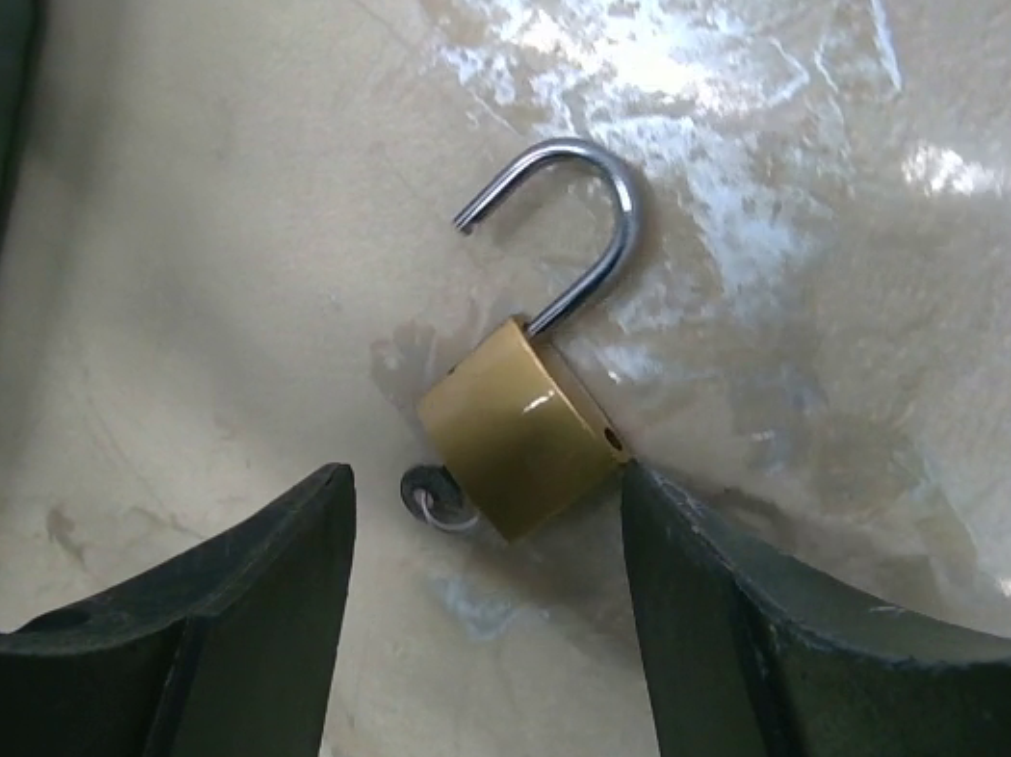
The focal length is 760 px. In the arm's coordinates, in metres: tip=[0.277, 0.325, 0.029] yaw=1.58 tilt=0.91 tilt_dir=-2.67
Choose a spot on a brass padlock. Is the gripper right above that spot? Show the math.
Brass padlock: at (518, 430)
Where the gripper would land: (486, 480)
Gap right in the picture ~ 0.007 m
Gap up in the picture ~ 0.010 m
Picture right, in the arm's axes = (cos(yaw), sin(yaw)) = (cos(1.58), sin(1.58)) = (-0.009, 1.000)
Picture up, in the arm's axes = (-sin(yaw), cos(yaw)) = (-1.000, -0.009)
Move = gap right * picture right + gap up * picture up = 0.007 * (-0.009, 1.000) + 0.010 * (-1.000, -0.009) = (-0.010, 0.007) m
Goal = tip + move = (0.277, 0.325) + (-0.010, 0.007) = (0.267, 0.332) m
Distance to move = sqrt((-0.010)**2 + 0.007**2) = 0.012 m
Lined up (within 0.02 m)? 0.012 < 0.02, so yes
